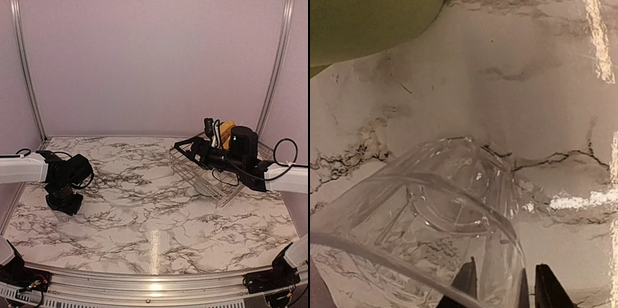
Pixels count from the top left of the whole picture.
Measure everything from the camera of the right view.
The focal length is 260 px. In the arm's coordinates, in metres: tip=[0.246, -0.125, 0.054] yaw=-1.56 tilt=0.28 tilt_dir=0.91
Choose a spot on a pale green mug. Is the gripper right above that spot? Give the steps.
Pale green mug: pixel (336, 3)
Going straight down, the gripper lands at: (525, 214)
Error right in the image ~ -0.038 m
Error up in the image ~ 0.097 m
Image right, in the arm's axes = (cos(yaw), sin(yaw)) = (cos(-1.56), sin(-1.56)) = (0.011, -1.000)
Image up, in the arm's axes = (-sin(yaw), cos(yaw)) = (1.000, 0.011)
Move = error right * image right + error up * image up = -0.038 * (0.011, -1.000) + 0.097 * (1.000, 0.011) = (0.097, 0.039) m
New position = tip + move = (0.246, -0.125) + (0.097, 0.039) = (0.343, -0.086) m
Length of the move = sqrt(0.097**2 + 0.039**2) = 0.105 m
Lined up (within 0.02 m)? 0.105 >= 0.02, so no
